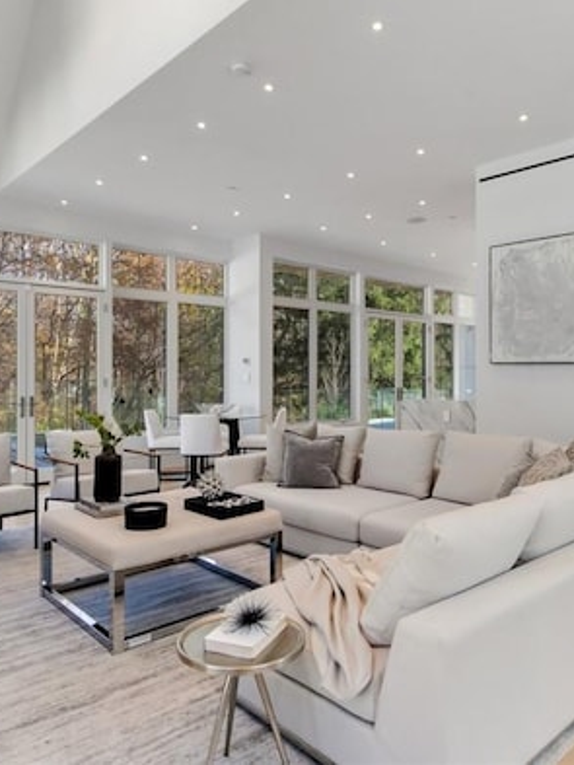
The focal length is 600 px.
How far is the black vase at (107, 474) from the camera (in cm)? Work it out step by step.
Edges: (107, 451), (107, 503)
Actual size ≈ 31.4 cm
Size in pixels = 503 - 451 = 52 px
Depth = focal length × actual size / size in pixels = 600 × 31.4 / 52 = 362.3 cm
